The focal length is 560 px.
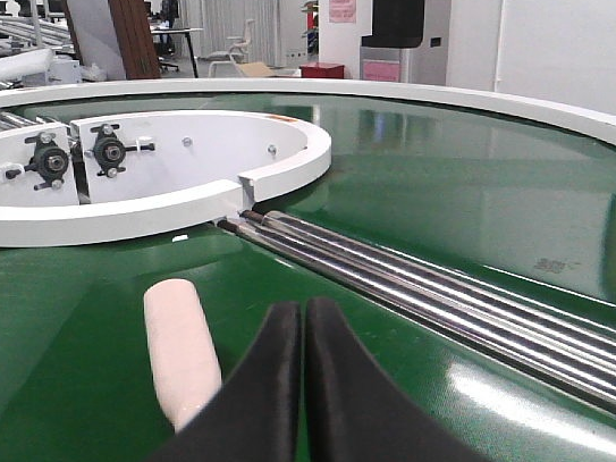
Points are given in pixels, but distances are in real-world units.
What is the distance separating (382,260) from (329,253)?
57mm

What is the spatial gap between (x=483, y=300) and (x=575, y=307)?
74 millimetres

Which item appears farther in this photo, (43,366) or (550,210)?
(550,210)

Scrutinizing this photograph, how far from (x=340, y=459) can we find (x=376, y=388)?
0.060ft

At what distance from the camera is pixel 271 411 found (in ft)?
0.254

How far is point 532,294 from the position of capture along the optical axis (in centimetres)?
51.5

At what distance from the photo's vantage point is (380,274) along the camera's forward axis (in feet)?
1.829

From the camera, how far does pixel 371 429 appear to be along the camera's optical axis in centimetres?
7.3

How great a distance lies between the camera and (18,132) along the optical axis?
0.979 metres

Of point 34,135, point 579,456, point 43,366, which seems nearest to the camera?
point 579,456

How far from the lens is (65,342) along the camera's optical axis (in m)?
0.456

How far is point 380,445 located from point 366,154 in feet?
3.046

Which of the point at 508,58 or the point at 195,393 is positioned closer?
the point at 195,393

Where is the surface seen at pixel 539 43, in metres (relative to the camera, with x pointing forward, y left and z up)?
(3.176, -1.308, 1.063)

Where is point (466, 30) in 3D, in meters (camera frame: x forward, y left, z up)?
(3.455, -0.983, 1.246)

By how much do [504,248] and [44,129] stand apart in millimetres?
820

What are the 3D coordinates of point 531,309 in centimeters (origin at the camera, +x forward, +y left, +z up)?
(49.1, -19.1, -6.6)

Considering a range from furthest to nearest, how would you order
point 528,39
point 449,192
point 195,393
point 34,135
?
1. point 528,39
2. point 34,135
3. point 449,192
4. point 195,393

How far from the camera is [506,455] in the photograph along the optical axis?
34.0cm

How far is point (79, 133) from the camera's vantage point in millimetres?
1060

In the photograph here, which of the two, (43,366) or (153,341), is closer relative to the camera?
(153,341)

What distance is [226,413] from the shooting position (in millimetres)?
77

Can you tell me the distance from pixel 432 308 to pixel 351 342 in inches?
16.20
